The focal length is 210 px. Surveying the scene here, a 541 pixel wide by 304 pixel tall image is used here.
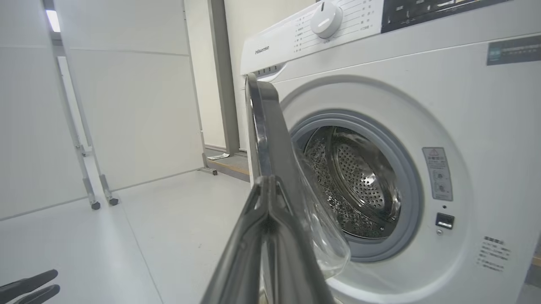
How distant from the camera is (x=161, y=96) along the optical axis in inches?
69.48

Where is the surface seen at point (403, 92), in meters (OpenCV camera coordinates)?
(0.206, -0.090, 0.313)

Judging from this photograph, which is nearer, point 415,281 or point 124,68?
point 415,281

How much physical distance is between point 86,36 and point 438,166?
204.2 centimetres

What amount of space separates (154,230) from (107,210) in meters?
0.561

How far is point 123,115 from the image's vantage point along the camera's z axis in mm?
1624

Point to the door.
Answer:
[266, 126]

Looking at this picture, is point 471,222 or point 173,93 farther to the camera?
point 173,93

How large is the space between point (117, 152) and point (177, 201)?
63.0 cm

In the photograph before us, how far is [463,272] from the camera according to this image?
0.950 ft

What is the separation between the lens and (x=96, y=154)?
1565 millimetres

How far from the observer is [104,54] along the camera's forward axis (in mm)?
1476

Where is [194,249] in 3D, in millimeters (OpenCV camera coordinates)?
(-379, 504, 1058)

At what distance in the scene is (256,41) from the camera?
56.3 centimetres

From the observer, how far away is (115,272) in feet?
2.980

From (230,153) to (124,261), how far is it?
1490mm

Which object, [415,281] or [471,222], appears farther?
[415,281]

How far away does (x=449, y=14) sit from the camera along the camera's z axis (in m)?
0.256
